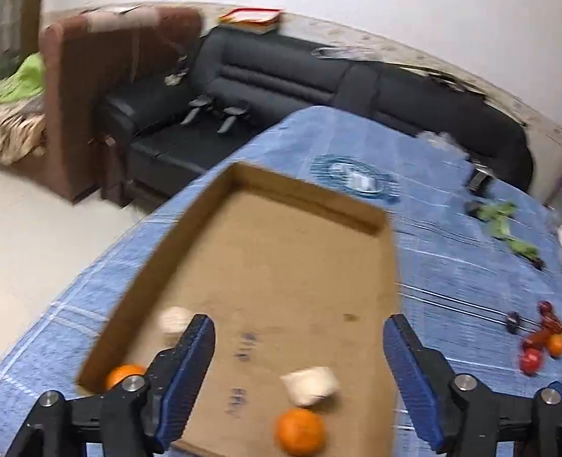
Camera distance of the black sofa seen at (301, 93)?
53.7 inches

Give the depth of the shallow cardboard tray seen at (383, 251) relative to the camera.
13.3 inches

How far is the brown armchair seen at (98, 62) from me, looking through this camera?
41.7 inches

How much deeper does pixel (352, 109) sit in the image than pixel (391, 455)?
46.3 inches

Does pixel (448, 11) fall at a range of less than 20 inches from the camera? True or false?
false

